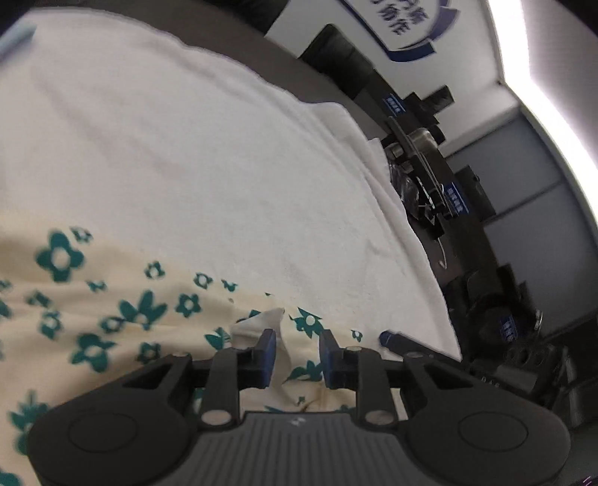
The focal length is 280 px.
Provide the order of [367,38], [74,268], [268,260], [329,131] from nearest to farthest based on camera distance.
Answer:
[74,268], [268,260], [329,131], [367,38]

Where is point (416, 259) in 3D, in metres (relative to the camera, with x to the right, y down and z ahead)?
(0.234, -0.023, 0.523)

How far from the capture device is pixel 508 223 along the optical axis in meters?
2.97

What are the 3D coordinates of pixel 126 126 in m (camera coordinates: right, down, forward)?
(-0.146, -0.122, 0.178)

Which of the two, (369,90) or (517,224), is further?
(517,224)

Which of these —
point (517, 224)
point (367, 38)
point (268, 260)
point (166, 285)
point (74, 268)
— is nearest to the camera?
point (74, 268)

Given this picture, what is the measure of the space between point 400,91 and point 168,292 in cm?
357.1

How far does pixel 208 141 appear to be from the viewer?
24.5 centimetres

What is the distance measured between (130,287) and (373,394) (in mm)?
128

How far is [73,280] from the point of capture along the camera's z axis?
10.7 cm

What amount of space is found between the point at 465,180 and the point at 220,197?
241.5 cm

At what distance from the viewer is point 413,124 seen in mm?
2183

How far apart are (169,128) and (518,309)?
0.87 metres

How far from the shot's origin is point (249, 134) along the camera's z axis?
0.30 metres

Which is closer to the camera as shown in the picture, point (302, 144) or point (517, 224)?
point (302, 144)

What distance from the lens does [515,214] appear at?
2.89 metres

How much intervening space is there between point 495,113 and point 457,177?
2.03 m

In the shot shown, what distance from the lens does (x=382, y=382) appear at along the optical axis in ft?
0.25

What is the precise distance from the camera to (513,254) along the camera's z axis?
293.3cm

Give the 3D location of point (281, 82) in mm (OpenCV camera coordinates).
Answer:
(-38, -392, 482)

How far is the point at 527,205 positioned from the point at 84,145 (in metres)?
4.25

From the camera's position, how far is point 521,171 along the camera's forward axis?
274.4cm

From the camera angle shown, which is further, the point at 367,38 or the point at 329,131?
the point at 367,38
